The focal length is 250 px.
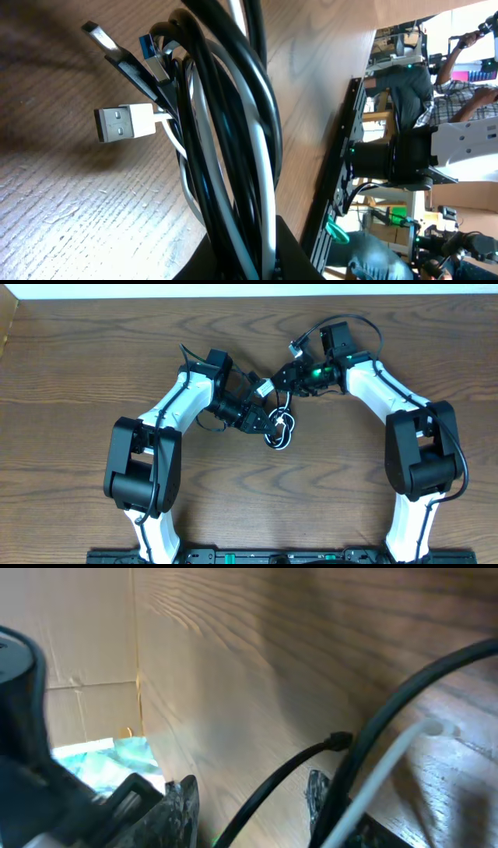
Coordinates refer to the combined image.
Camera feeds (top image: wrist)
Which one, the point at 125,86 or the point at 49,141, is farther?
the point at 125,86

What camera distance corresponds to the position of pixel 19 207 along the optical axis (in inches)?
4.77

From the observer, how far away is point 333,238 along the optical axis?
1.319ft

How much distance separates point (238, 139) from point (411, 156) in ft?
1.21

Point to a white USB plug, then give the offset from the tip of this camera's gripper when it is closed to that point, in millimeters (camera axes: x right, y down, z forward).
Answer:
(125, 123), offset (-60, -42, 27)

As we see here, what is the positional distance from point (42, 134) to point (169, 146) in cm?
7.7

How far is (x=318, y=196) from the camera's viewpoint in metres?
0.40

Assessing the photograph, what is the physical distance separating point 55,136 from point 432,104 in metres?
2.17

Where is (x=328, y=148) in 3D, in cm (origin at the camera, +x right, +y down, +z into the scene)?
(13.6, 1.4, 44.4)

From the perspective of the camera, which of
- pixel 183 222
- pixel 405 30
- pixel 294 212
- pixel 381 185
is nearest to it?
pixel 183 222

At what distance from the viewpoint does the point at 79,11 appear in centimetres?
14.1

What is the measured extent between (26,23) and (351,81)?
0.56 meters

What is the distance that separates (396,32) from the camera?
10.627ft

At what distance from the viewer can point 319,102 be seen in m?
0.42

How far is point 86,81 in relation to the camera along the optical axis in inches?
5.68

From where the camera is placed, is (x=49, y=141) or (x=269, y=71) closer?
(x=49, y=141)

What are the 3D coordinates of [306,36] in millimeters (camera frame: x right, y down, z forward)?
(83, -156, 376)

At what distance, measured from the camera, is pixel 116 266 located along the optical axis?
157 mm

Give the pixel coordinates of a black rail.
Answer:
(341, 156)

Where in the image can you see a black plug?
(117, 50)
